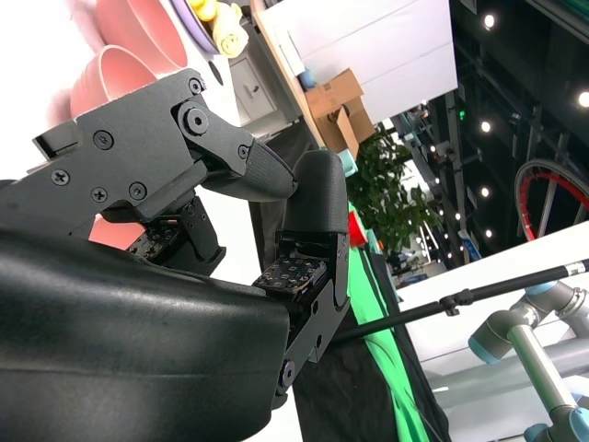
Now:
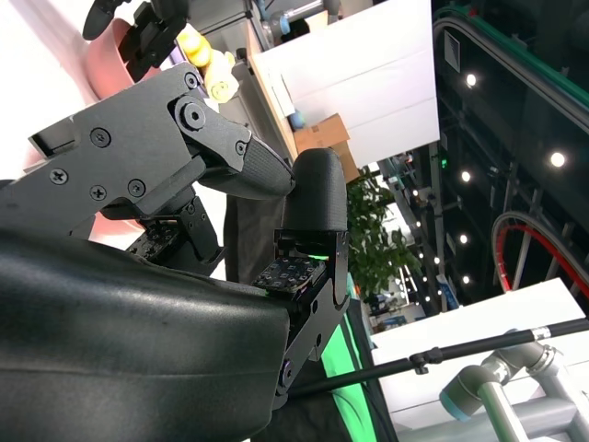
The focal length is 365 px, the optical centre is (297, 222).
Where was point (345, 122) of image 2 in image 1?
[358, 76]
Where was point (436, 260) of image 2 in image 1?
[457, 215]
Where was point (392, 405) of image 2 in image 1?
[421, 354]
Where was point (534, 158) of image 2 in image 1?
[559, 101]
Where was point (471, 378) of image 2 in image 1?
[500, 322]
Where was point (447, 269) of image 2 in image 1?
[469, 224]
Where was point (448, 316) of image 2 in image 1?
[473, 264]
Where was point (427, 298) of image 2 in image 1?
[449, 255]
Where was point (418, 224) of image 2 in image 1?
[437, 180]
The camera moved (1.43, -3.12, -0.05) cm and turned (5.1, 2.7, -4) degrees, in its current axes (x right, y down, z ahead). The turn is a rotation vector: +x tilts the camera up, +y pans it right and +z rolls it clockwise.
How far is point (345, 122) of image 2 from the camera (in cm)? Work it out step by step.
Match in image 1: (358, 76)
Lens distortion: small
Without the rotation = (358, 76) rotated by (-5.1, -2.7, 4) degrees = (347, 117)
Shift in y = 117 - 122 = -5 px, too small to triangulate
Depth by eye ≈ 254.5 cm
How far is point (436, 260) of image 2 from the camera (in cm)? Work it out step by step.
Match in image 1: (457, 215)
Lens distortion: small
Without the rotation = (457, 215) rotated by (-5.1, -2.7, 4) degrees = (436, 258)
Shift in y = 258 - 260 = -2 px, too small to triangulate
Depth by eye ≈ 513.4 cm
